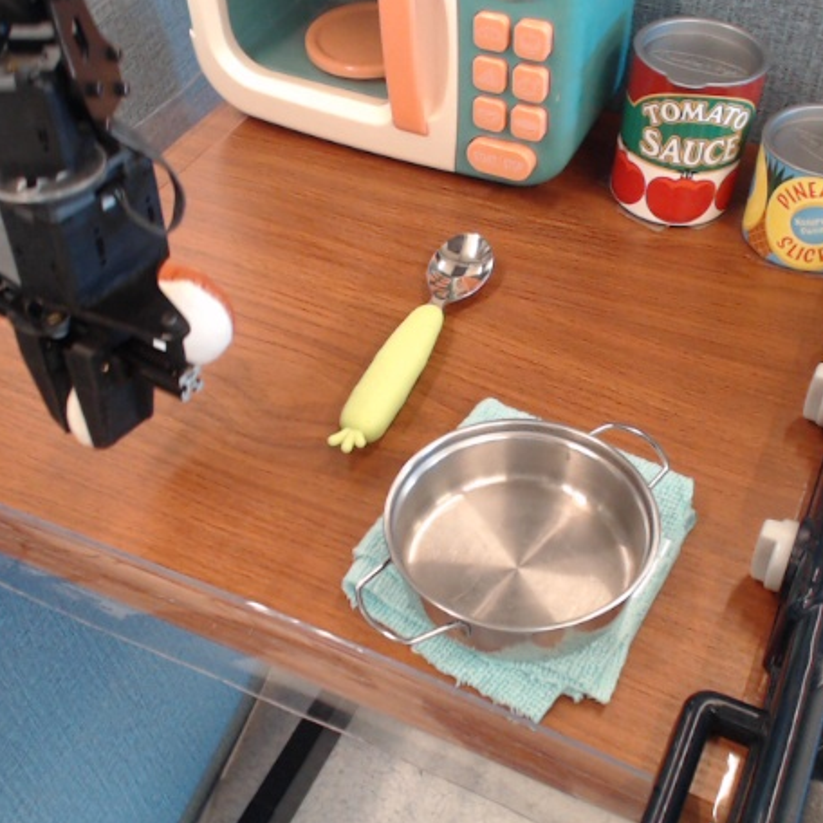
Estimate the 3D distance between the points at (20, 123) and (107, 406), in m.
0.10
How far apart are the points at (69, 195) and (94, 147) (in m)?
0.03
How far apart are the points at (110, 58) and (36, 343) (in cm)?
10.5
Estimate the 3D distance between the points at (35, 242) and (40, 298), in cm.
2.2
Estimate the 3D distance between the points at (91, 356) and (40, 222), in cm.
4.9
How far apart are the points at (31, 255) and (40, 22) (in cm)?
8.3
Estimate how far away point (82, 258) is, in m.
0.37
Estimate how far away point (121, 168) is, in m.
0.37
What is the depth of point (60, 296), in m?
0.38
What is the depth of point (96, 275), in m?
0.38
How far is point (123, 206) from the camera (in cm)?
37.8
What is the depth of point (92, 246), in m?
0.37
